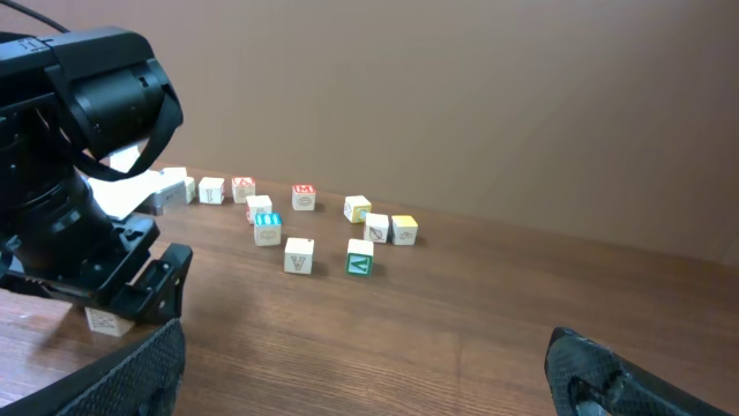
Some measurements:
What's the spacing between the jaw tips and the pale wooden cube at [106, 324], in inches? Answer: 12.4
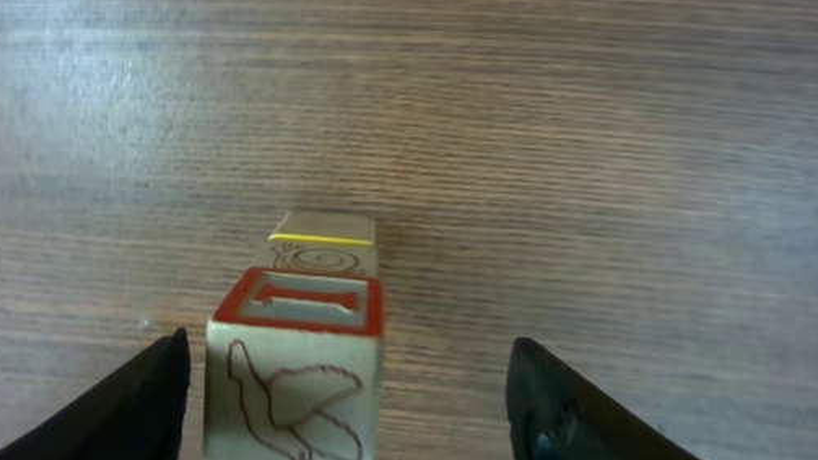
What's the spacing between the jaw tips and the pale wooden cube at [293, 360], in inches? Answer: 0.4
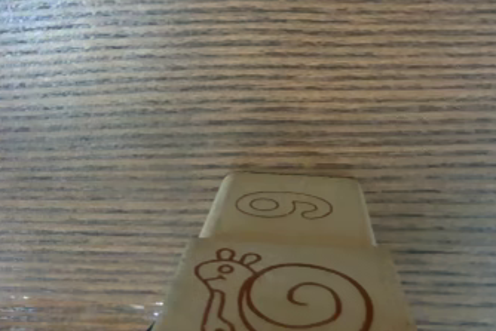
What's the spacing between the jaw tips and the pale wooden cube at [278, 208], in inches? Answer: 0.9
